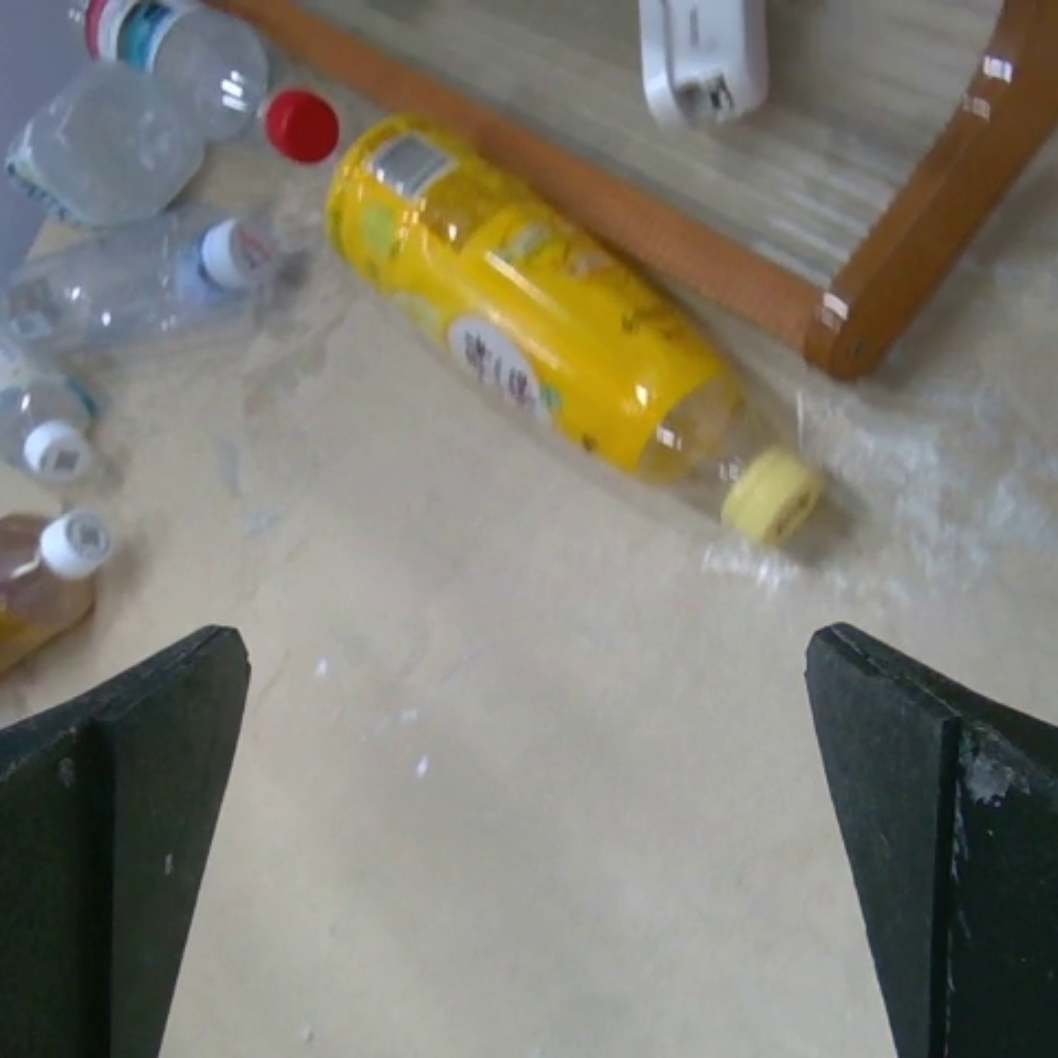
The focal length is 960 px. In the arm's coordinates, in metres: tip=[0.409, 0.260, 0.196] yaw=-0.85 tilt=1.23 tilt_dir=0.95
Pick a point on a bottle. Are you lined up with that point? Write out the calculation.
Bottle: at (565, 331)
Going straight down, the gripper lands at: (845, 720)
Offset right in the image ≈ -0.062 m
Offset up in the image ≈ 0.124 m
Image right, in the arm's axes = (cos(yaw), sin(yaw)) = (cos(-0.85), sin(-0.85)) = (0.660, -0.751)
Image up, in the arm's axes = (-sin(yaw), cos(yaw)) = (0.751, 0.660)
Move = offset right * image right + offset up * image up = -0.062 * (0.660, -0.751) + 0.124 * (0.751, 0.660) = (0.052, 0.128) m
Goal = tip + move = (0.409, 0.260) + (0.052, 0.128) = (0.461, 0.388) m
Distance to move = sqrt(0.052^2 + 0.128^2) = 0.138 m
Lined up (within 0.02 m)? 0.138 >= 0.02, so no
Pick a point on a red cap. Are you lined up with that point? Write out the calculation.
Red cap: at (298, 122)
Going straight down, the gripper lands at: (845, 720)
Offset right in the image ≈ -0.207 m
Offset up in the image ≈ 0.276 m
Image right, in the arm's axes = (cos(yaw), sin(yaw)) = (cos(-0.85), sin(-0.85)) = (0.660, -0.751)
Image up, in the arm's axes = (-sin(yaw), cos(yaw)) = (0.751, 0.660)
Move = offset right * image right + offset up * image up = -0.207 * (0.660, -0.751) + 0.276 * (0.751, 0.660) = (0.071, 0.338) m
Goal = tip + move = (0.409, 0.260) + (0.071, 0.338) = (0.480, 0.598) m
Distance to move = sqrt(0.071^2 + 0.338^2) = 0.345 m
Lined up (within 0.02 m)? 0.345 >= 0.02, so no
